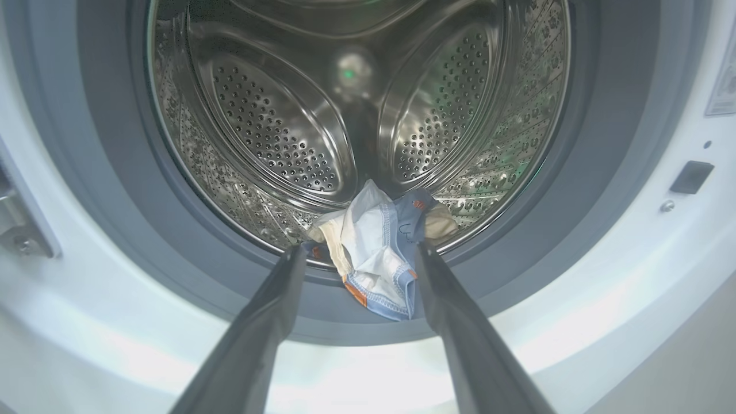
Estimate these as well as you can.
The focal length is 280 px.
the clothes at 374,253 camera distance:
27.5 centimetres
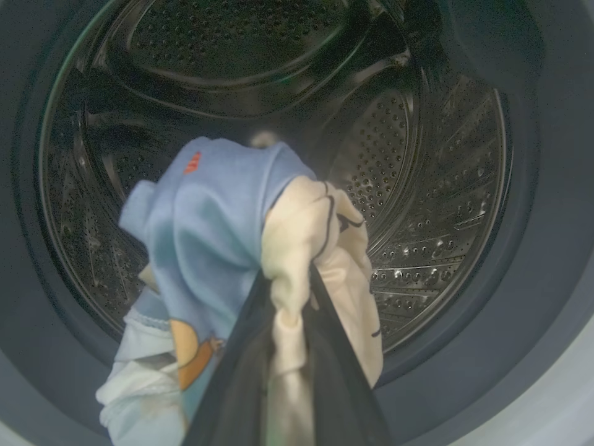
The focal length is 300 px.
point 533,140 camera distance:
17.7 centimetres
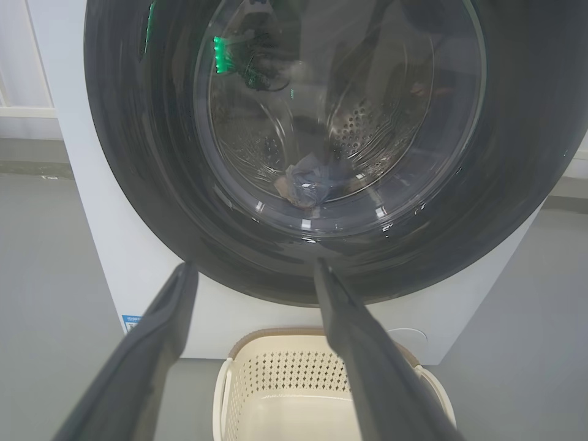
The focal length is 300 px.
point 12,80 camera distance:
88.6 centimetres
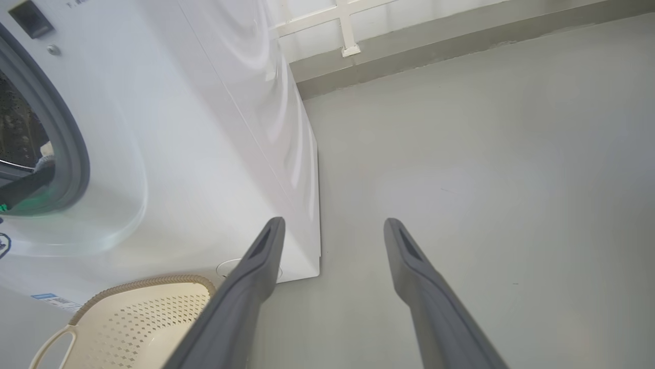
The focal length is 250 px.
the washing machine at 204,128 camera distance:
23.3 centimetres
